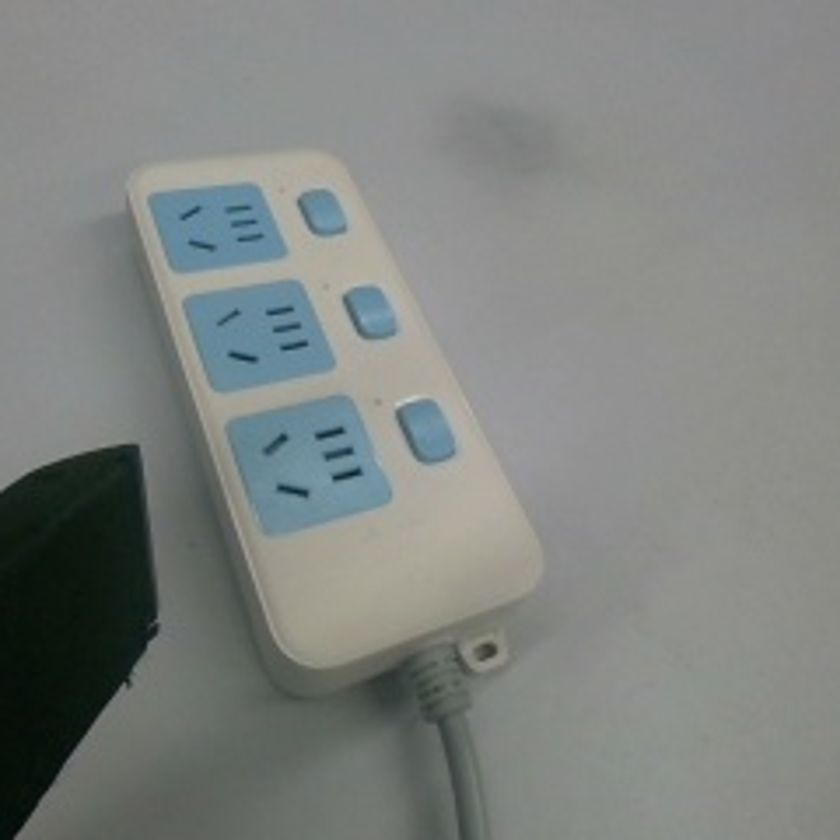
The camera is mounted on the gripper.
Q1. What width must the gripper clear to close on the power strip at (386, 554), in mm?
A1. Maybe 72 mm.

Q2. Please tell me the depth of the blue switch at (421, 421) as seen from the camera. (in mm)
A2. Close to 207 mm.

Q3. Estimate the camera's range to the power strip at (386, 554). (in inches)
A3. Close to 7.2 in.

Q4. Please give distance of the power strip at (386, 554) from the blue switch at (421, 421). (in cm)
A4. Approximately 4.0 cm.

